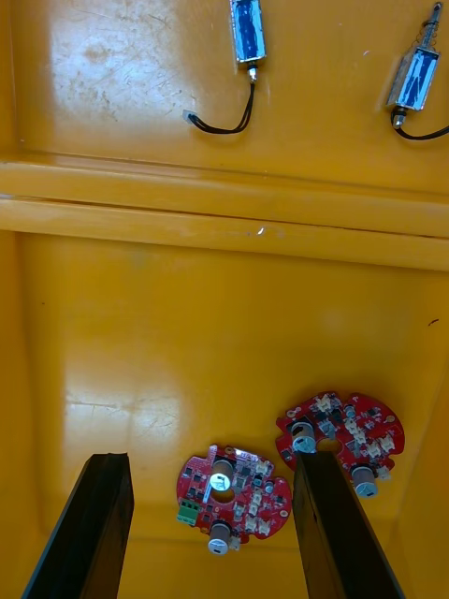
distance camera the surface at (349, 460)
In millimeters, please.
277 mm.
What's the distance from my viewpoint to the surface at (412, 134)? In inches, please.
8.5 in.
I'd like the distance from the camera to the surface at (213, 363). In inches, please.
10.4 in.
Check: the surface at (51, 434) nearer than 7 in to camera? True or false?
False.
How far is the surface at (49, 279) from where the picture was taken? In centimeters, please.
24.5 cm.
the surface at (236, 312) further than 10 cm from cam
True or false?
True.
